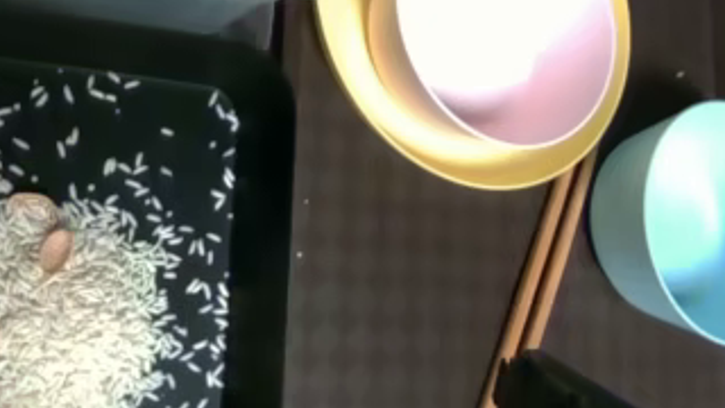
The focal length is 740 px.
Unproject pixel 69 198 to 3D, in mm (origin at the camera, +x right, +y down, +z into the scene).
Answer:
(-118, -2, 282)

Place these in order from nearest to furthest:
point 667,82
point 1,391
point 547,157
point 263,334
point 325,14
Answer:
point 1,391, point 263,334, point 325,14, point 547,157, point 667,82

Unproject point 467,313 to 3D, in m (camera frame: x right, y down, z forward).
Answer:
(0.048, 0.052, 0.375)

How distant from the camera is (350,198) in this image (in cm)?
34.6

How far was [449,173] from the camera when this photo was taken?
35.9 cm

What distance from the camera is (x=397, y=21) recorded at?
0.31m

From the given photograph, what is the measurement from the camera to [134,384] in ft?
0.96

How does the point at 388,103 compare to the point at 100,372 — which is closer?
the point at 100,372

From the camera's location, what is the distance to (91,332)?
27.6cm

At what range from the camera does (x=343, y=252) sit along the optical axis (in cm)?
34.3

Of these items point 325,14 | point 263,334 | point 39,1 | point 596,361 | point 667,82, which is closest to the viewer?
point 39,1

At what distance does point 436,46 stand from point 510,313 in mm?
136

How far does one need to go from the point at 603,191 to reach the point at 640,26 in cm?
10.9

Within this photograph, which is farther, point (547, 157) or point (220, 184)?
point (547, 157)

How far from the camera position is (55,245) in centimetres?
27.0

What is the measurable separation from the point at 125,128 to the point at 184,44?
0.04 meters

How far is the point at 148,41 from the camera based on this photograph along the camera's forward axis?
10.81 inches

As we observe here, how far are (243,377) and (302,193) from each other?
8.3cm

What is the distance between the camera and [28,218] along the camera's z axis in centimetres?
27.2

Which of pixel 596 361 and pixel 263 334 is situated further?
pixel 596 361

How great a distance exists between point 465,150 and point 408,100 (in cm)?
4.7

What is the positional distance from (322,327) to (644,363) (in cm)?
19.0

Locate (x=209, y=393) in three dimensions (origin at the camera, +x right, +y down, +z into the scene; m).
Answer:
(-0.065, 0.079, 0.309)
